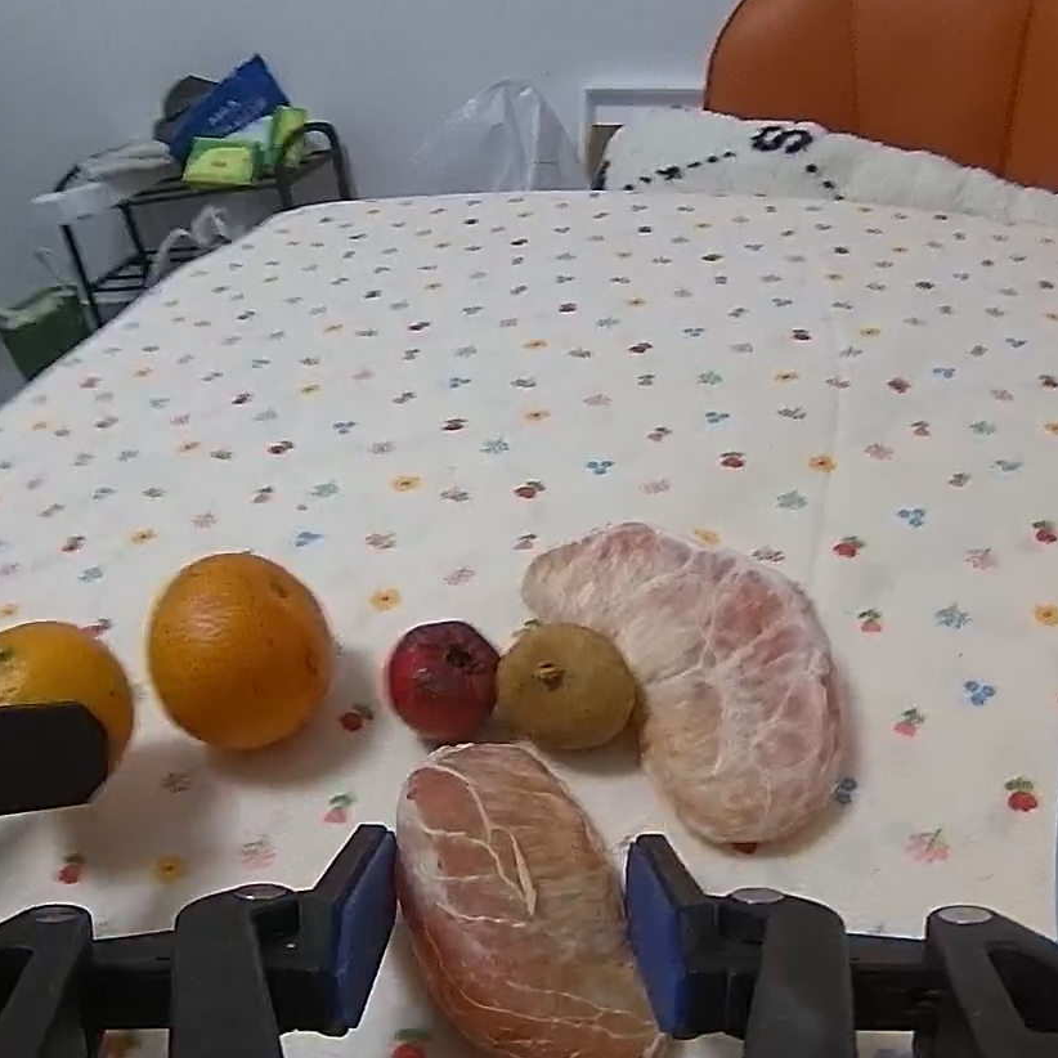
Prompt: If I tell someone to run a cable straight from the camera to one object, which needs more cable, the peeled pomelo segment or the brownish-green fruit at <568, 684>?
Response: the brownish-green fruit

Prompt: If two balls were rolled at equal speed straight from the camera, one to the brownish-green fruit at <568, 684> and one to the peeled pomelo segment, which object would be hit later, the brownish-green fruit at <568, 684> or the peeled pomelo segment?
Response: the brownish-green fruit

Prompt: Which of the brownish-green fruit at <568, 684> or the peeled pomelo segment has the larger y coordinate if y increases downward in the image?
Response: the peeled pomelo segment

